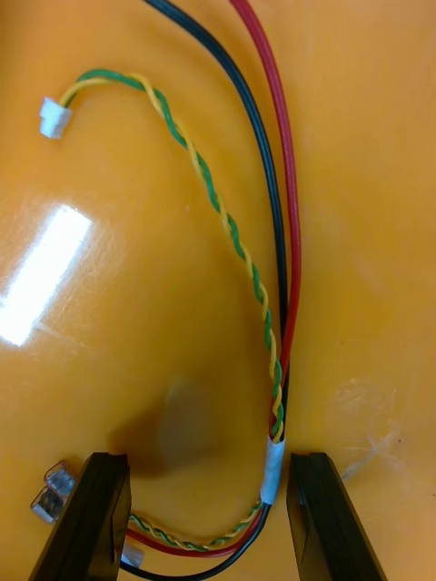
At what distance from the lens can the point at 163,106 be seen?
6.2cm

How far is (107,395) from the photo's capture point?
0.095 meters

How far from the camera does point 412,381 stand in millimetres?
84

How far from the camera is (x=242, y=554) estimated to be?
113 millimetres

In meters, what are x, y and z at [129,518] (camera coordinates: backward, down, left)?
(-0.116, 0.075, 0.026)

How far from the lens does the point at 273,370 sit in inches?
3.26

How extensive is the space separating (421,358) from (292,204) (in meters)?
0.047

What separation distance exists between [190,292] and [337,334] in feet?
0.113

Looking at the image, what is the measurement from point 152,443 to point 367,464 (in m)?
0.060

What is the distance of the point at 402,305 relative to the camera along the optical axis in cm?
7.6

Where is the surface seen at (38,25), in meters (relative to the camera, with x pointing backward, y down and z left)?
(-0.060, -0.045, 0.029)

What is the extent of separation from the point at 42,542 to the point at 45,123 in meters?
0.143

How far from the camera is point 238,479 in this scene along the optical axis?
10.4 centimetres

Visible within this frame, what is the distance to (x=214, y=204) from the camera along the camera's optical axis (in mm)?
67

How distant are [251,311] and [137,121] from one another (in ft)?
0.146

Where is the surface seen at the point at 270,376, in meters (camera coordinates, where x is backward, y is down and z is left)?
(-0.087, 0.021, -0.015)

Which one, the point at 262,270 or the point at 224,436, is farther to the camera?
the point at 224,436

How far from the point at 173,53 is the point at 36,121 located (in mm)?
29

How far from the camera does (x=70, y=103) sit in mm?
65

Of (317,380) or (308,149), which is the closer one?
(308,149)
